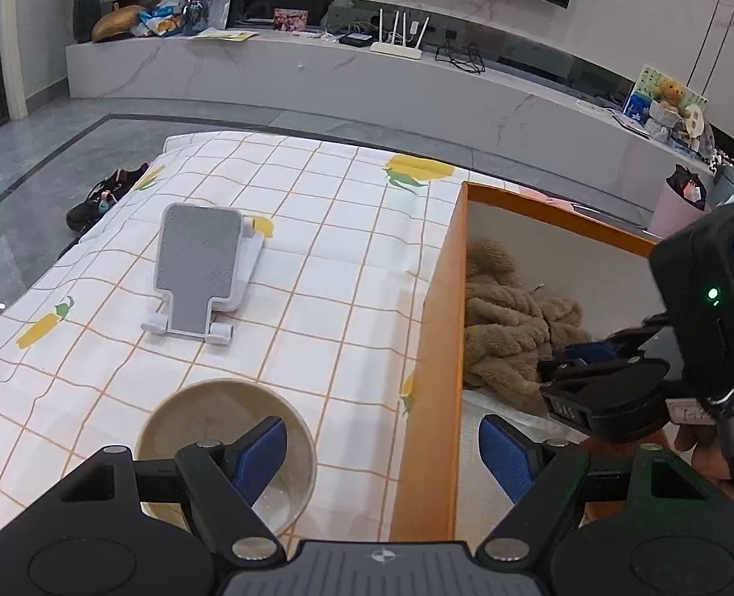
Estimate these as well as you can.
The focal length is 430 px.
> Estimate how far the beige bowl at 207,410 lies from pixel 505,97 in the physical scene. Answer in cm. Digits only.
160.8
> dist pixel 184,147 to the checked tablecloth at 323,236? Answer in cm. Digits only.
29.9
> Under 80 centimetres from the camera, the TV bench at 323,69? True or false?
False.
> Need depth of the grey-and-white phone stand at 202,277 from the camera. Answer in cm. Digits only.
28.9
> Check whether the distance from the camera to the beige bowl at 207,410 is below 8 centimetres. True or false?
False.
> Estimate the real-world distance between the TV bench at 323,69 and the grey-and-white phone stand at 202,277. Answer in cm. Digits only.
147.9
> Quick one: depth of the checked tablecloth at 323,236? Answer in cm. Digits only.
39.6
> Guess how far the plush at 507,311 is from the lens. Answer in cm. Digits only.
27.8
